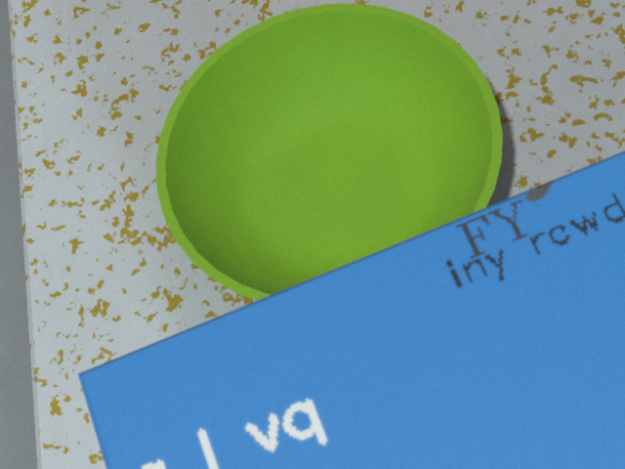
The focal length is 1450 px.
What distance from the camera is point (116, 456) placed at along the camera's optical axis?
0.642ft

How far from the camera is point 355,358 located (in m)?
0.196

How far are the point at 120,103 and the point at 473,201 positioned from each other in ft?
0.438

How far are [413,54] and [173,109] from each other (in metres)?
0.076

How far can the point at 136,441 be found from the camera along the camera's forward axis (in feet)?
0.644

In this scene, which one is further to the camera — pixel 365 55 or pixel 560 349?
pixel 365 55

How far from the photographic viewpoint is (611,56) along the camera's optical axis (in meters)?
0.462

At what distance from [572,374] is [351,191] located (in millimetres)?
265

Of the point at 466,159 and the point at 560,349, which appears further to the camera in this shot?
the point at 466,159

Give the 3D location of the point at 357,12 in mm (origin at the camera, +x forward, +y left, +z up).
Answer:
(451, -14, 69)

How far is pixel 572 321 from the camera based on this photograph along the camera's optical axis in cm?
19.3

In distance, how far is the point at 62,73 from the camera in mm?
497

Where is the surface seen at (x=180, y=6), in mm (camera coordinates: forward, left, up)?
(501, 46, 79)

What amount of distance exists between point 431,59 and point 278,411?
267 millimetres

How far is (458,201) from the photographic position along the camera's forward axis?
1.418ft

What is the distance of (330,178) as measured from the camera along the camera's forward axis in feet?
1.493

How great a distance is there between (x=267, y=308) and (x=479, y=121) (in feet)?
0.792

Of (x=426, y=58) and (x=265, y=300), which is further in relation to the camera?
(x=426, y=58)

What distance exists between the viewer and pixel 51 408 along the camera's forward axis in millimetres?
441

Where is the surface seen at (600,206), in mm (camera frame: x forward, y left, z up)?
(200, -40, 4)

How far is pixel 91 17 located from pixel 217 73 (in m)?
0.075
